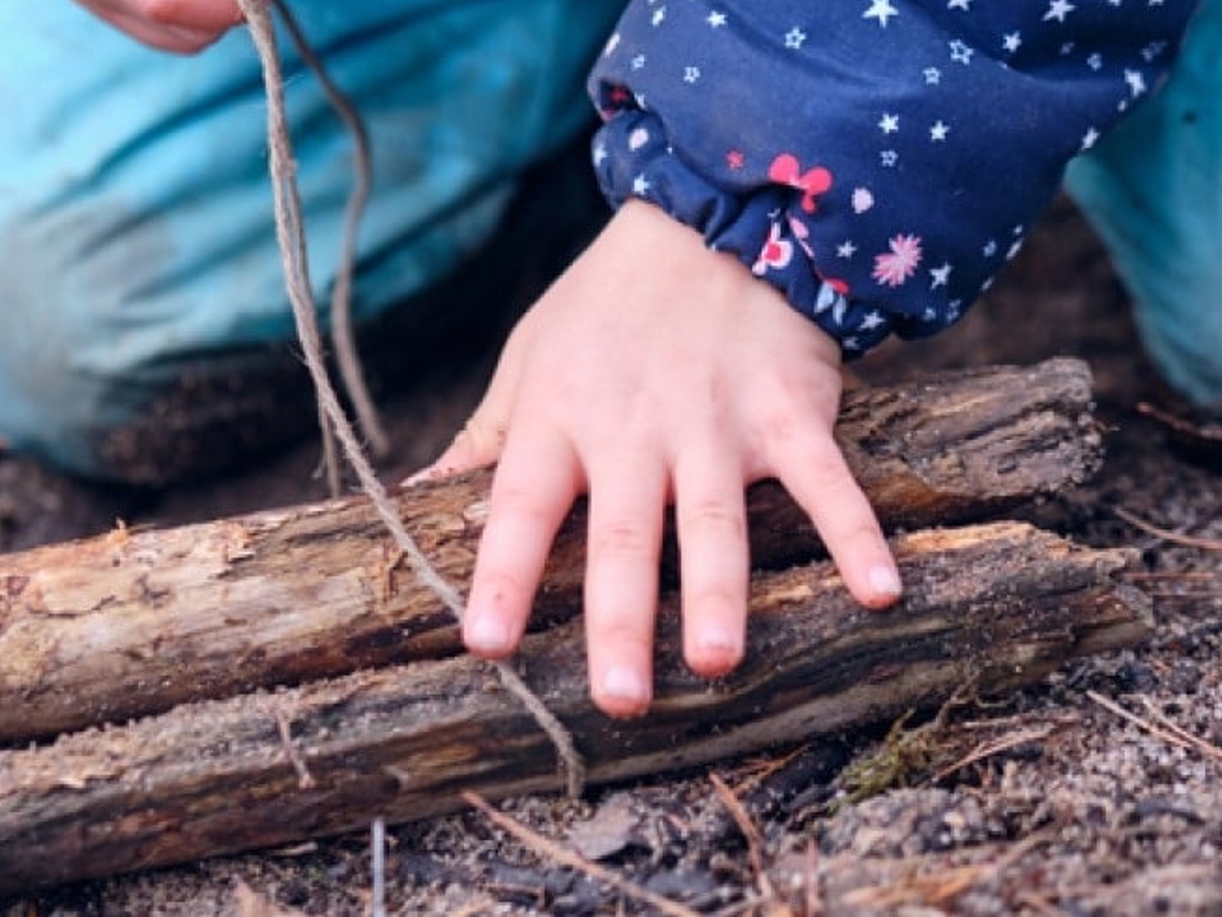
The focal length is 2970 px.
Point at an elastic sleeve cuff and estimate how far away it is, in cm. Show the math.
Position in the image: (738, 225)
Edge pixels: (603, 126), (940, 324)
Size in pixels = √((940 − 603)² + (324 − 126)²) = 391 px
True size ≈ 9.5 cm
Depth = focal length × true size / size in pixels = 2970 × 9.5 / 391 = 72.2 cm
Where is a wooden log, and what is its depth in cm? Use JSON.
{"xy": [363, 584], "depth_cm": 68.2}
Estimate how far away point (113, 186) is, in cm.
94.1
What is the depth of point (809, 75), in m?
0.71
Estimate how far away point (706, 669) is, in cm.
66.1
